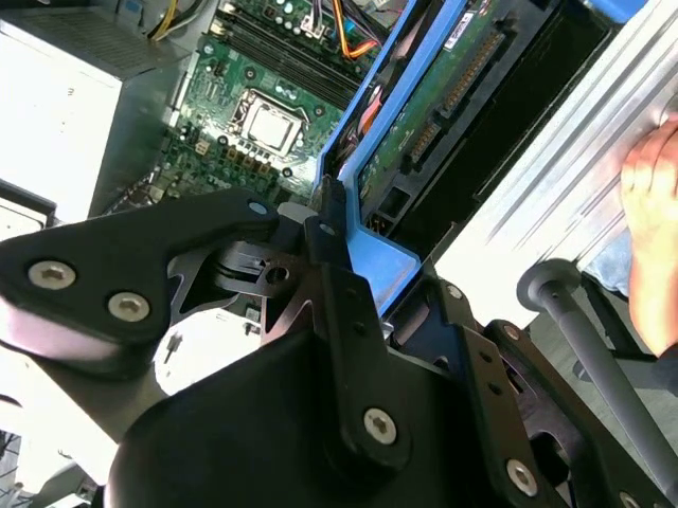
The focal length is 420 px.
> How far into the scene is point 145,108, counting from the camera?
34.8 cm.
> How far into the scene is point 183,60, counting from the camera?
39.1 cm.
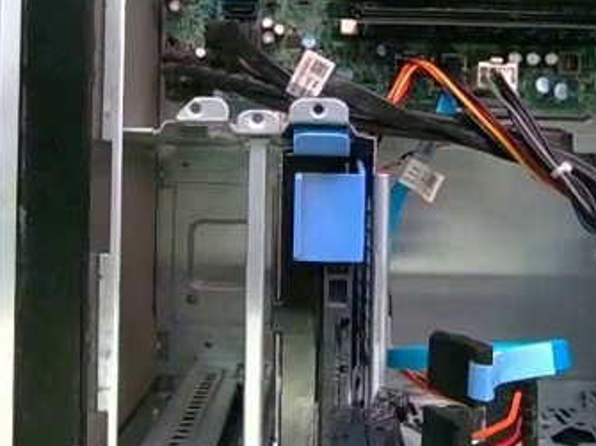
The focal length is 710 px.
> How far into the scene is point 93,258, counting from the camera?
19.8 cm.
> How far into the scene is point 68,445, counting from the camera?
19.8 cm.
